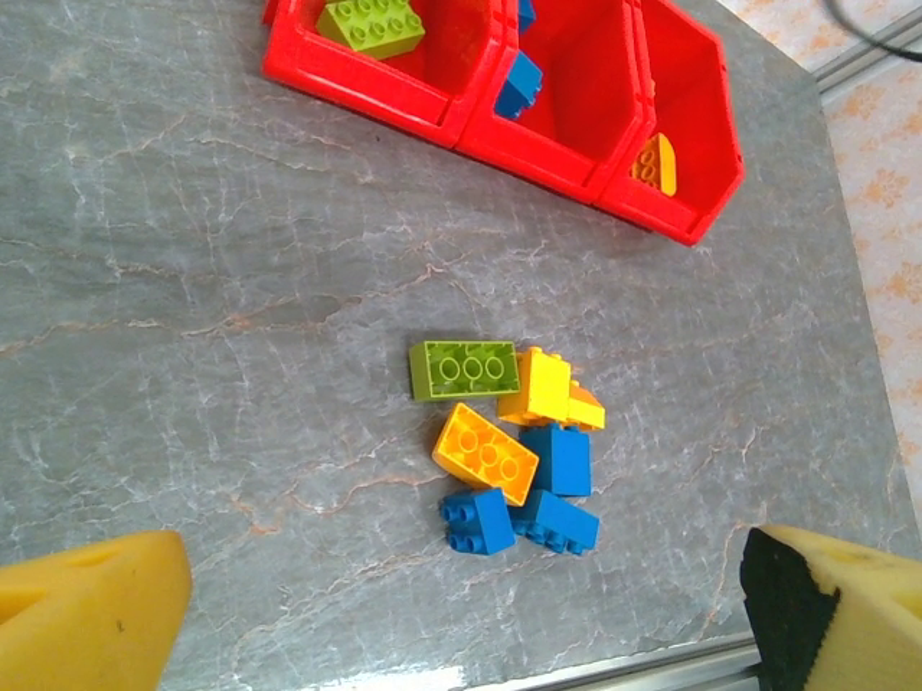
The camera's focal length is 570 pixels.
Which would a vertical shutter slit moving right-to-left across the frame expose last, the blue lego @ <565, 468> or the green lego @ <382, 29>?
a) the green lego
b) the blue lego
a
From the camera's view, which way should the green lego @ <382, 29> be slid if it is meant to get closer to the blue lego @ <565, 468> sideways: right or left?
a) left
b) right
b
